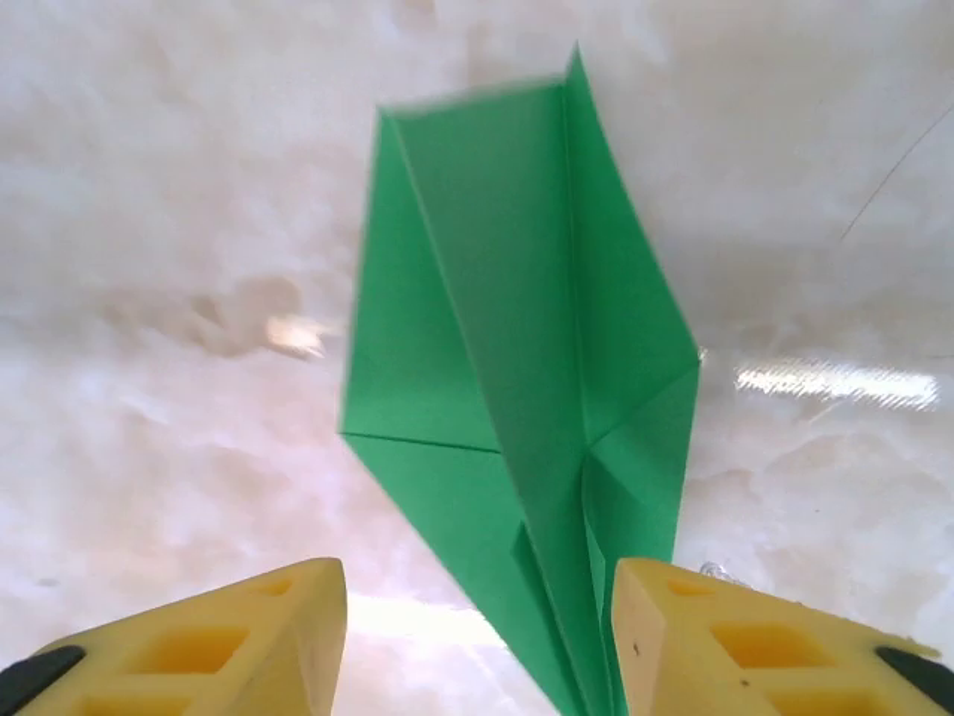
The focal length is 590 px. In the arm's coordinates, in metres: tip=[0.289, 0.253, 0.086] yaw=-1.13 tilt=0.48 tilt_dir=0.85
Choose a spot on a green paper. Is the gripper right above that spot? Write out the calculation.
Green paper: at (465, 399)
Spot straight below the gripper: (534, 480)
Gap right in the image: about -0.020 m
Gap up in the image: about 0.024 m
Image right, in the arm's axes = (cos(yaw), sin(yaw)) = (cos(-1.13), sin(-1.13)) = (0.427, -0.904)
Image up, in the arm's axes = (-sin(yaw), cos(yaw)) = (0.904, 0.427)
Move = gap right * image right + gap up * image up = -0.020 * (0.427, -0.904) + 0.024 * (0.904, 0.427) = (0.013, 0.028) m
Goal = tip + move = (0.289, 0.253) + (0.013, 0.028) = (0.302, 0.281) m
Length of the move = sqrt(0.013^2 + 0.028^2) = 0.031 m
Lined up (within 0.02 m)? 0.031 >= 0.02, so no
